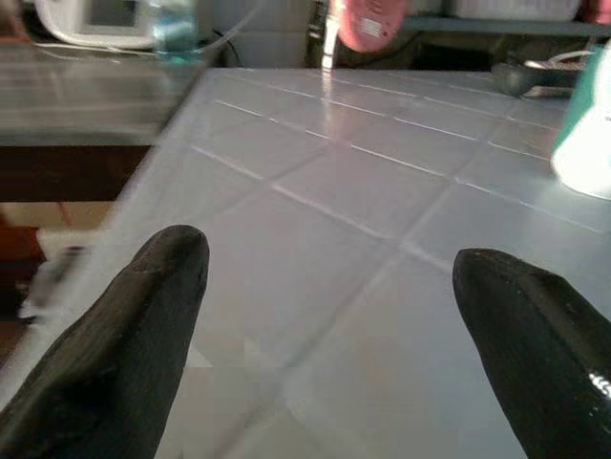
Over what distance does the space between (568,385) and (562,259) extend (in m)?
0.189

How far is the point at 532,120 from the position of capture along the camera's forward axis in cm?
44.3

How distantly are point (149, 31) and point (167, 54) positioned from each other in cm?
7.4

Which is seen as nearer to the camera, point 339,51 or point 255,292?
point 255,292

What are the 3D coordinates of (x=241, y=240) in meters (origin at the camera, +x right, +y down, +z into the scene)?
(-0.038, 0.008, 0.225)

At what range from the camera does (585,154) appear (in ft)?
0.902

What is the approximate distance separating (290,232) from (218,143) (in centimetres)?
16.6

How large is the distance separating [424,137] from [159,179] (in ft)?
0.825

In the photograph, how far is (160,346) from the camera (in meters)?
0.070

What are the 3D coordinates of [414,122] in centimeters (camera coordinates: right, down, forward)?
(11.9, -11.4, 42.4)

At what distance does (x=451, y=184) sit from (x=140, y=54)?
26.31 inches

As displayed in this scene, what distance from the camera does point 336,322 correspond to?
171 mm

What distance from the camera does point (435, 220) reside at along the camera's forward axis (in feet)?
0.820

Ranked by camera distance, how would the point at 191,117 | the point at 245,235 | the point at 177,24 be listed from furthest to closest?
the point at 177,24
the point at 191,117
the point at 245,235

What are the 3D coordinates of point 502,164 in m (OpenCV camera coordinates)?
(0.168, -0.053, 0.330)

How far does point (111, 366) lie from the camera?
57mm

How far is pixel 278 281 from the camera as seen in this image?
0.194 m

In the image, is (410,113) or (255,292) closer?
(255,292)

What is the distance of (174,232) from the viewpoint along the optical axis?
93 millimetres

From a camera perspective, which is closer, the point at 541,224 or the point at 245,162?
the point at 541,224

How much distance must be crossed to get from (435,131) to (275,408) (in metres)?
0.342

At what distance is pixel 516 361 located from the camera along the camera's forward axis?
74 millimetres

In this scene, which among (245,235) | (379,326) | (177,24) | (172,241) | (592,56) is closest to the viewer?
(172,241)
